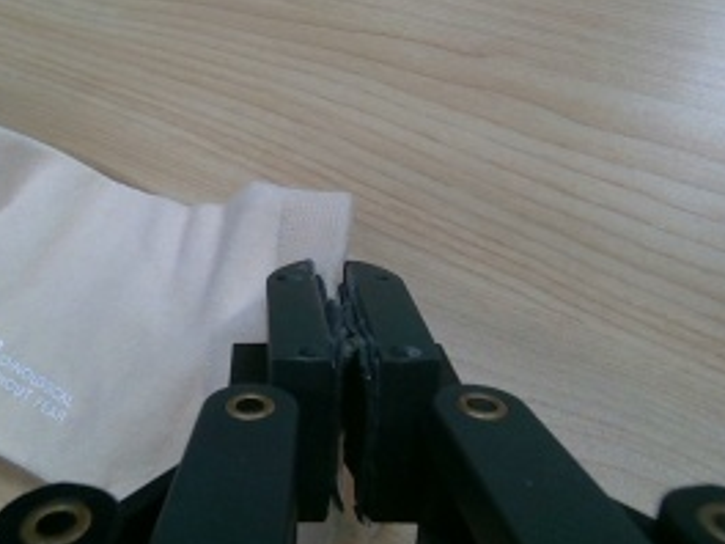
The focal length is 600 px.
So how far away from us is point [580, 26] in this picture?
[A] 22 cm
[B] 97 cm
[C] 46 cm
A
Please report the distance between the lens and the sock at [42, 309].
[A] 15 cm
[B] 8 cm
[C] 11 cm
[D] 5 cm
A
Along the optical axis, what's the offset from point [457, 391] to point [608, 364]?
[A] 4 cm
[B] 5 cm
[C] 3 cm
[D] 8 cm
D
